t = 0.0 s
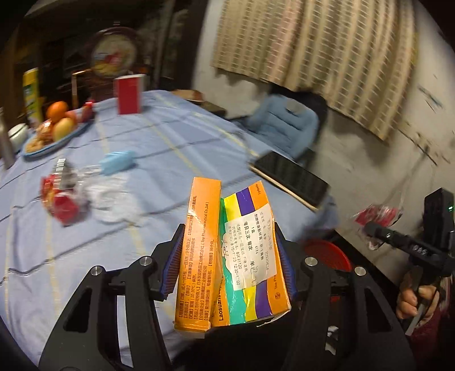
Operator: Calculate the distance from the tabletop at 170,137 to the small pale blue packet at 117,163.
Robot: 16.1 cm
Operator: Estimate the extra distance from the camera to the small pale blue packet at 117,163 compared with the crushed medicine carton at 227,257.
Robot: 15.1 cm
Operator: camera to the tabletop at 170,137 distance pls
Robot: 39.0 cm
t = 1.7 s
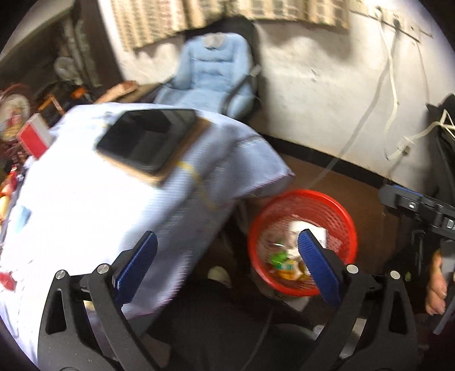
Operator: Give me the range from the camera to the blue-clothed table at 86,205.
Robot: 12.9 cm
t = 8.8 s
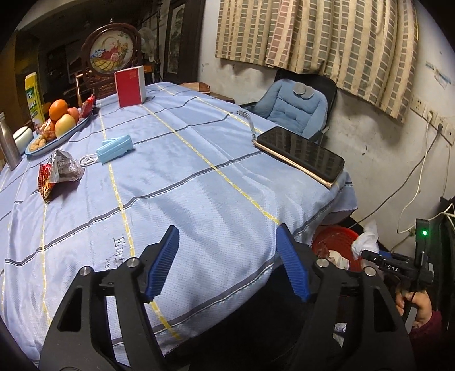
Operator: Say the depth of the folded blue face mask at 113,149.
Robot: 24.8 cm
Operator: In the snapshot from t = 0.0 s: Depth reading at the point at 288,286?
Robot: 6.9 cm
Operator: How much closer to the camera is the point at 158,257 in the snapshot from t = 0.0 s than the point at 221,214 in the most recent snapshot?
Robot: 10.5 cm
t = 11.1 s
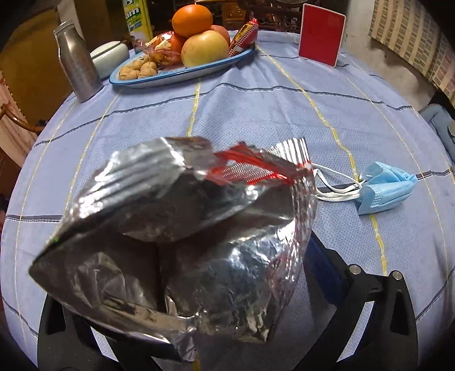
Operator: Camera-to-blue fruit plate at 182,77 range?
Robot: 20.1 cm
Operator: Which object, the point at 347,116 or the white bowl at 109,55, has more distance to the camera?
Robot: the white bowl at 109,55
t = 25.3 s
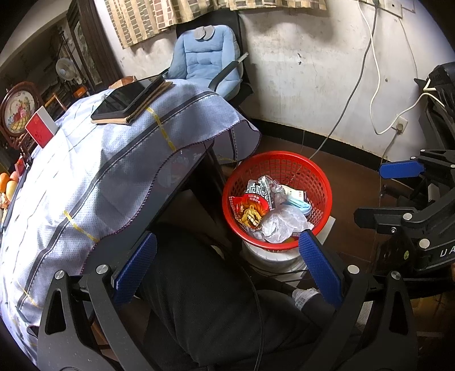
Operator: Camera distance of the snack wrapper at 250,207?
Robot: 30.4 cm
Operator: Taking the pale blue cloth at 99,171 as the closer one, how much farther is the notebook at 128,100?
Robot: 3.1 cm
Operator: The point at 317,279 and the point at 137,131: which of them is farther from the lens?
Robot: the point at 137,131
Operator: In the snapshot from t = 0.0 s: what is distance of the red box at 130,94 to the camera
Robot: 44.5 cm
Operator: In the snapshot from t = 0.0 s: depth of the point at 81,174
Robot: 25.0 cm
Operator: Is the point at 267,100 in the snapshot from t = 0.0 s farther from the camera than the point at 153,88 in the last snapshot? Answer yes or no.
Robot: yes
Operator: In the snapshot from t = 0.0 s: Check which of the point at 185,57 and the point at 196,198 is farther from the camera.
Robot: the point at 185,57
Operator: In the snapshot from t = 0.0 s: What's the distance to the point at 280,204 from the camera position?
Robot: 26.7 cm
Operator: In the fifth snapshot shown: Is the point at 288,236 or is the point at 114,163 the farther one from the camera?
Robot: the point at 288,236
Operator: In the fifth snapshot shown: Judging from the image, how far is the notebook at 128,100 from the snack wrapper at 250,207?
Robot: 25.3 cm
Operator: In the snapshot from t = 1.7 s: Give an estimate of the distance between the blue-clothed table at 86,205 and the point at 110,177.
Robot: 3.9 cm
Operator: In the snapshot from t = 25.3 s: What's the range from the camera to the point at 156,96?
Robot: 17.3 cm
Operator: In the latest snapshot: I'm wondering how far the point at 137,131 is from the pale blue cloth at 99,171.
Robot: 5.6 cm
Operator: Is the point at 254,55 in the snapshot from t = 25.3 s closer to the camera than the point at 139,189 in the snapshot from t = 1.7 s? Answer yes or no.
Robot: no
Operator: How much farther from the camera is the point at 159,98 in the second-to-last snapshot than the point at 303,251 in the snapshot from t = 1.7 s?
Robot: 9.7 cm
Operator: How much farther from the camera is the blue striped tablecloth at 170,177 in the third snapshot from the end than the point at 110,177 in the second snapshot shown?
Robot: 8.8 cm
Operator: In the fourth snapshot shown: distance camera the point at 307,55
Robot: 26.9 cm
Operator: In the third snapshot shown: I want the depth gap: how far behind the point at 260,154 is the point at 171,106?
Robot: 15.8 cm
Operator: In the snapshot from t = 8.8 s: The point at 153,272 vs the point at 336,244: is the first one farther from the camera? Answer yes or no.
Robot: no
